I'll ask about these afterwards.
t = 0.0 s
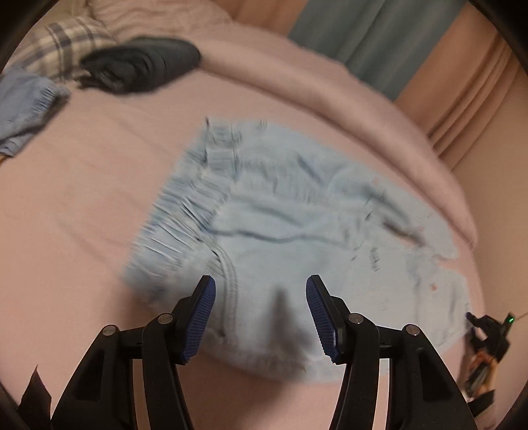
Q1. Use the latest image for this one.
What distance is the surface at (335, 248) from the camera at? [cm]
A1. Close to 20.2 cm.

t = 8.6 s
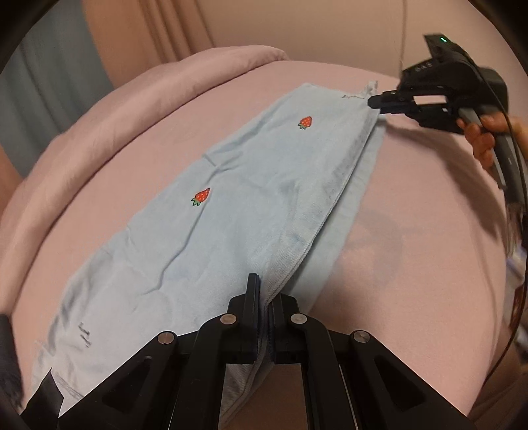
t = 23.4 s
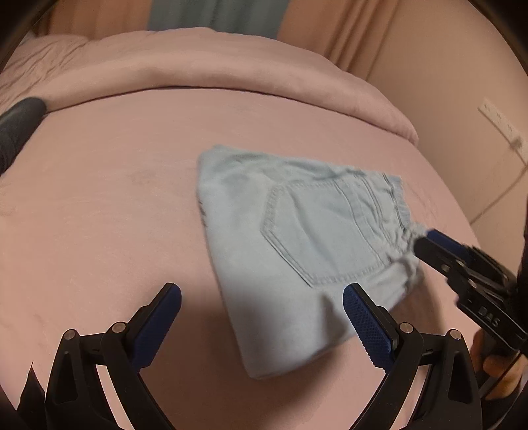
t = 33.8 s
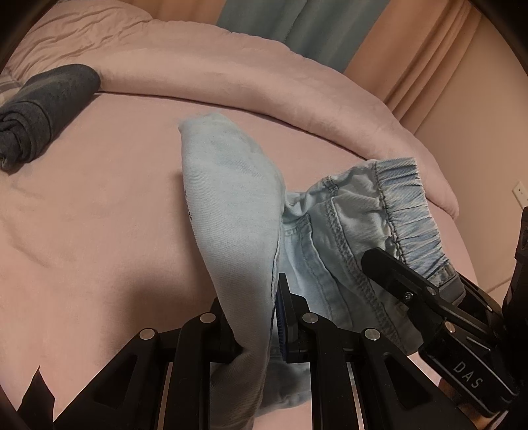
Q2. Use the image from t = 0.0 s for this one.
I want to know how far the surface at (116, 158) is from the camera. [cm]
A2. Its depth is about 17.1 cm.

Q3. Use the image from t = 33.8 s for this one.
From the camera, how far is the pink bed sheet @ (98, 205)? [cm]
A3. Its depth is about 14.6 cm.

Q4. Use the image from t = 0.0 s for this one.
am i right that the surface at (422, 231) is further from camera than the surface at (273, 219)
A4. yep

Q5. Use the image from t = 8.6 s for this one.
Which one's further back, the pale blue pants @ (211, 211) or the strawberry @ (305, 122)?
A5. It's the strawberry.

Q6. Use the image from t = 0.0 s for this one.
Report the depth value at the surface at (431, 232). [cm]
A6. That's 34.4 cm.

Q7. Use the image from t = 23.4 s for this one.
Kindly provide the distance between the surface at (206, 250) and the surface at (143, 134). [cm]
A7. Approximately 21.1 cm.

